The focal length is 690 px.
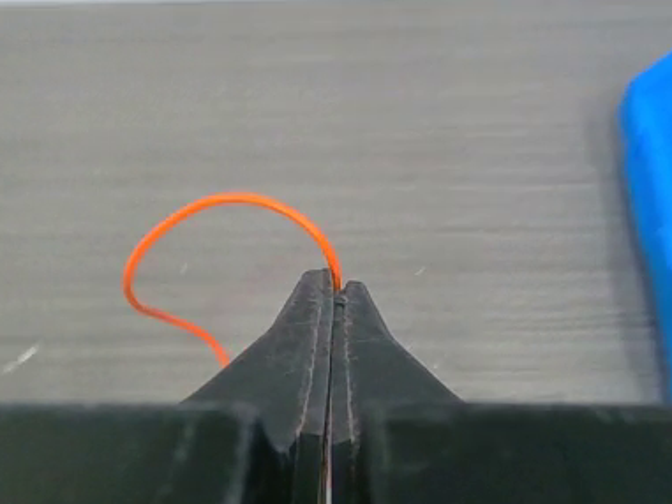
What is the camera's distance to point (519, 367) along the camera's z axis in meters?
0.415

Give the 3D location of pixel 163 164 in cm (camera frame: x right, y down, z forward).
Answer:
(-12.5, -6.4, 50.1)

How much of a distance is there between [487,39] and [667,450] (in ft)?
1.813

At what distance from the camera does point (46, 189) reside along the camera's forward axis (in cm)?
49.5

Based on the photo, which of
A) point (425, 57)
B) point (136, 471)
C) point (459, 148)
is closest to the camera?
point (136, 471)

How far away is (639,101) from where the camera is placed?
437 millimetres

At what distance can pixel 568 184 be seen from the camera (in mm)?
474

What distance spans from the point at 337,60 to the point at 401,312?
222 mm

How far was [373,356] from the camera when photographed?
0.327 ft

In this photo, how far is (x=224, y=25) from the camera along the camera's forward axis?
568 mm

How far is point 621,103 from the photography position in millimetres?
507

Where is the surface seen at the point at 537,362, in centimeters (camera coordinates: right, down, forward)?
(12.0, 6.6, 41.5)

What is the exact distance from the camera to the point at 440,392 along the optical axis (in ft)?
0.291

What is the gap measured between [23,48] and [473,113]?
373 mm

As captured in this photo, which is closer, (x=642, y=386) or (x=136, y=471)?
(x=136, y=471)

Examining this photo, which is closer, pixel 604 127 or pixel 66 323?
pixel 66 323

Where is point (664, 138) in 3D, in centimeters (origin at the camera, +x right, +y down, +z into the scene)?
(20.5, -7.1, 42.4)

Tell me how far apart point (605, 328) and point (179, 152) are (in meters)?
0.316

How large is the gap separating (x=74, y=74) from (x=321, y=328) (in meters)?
0.508

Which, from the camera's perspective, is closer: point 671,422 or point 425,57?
point 671,422

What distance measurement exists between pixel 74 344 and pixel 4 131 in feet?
0.641

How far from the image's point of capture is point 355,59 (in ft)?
1.780

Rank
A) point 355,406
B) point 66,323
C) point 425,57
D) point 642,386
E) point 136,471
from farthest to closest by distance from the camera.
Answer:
point 425,57 > point 66,323 > point 642,386 > point 355,406 > point 136,471
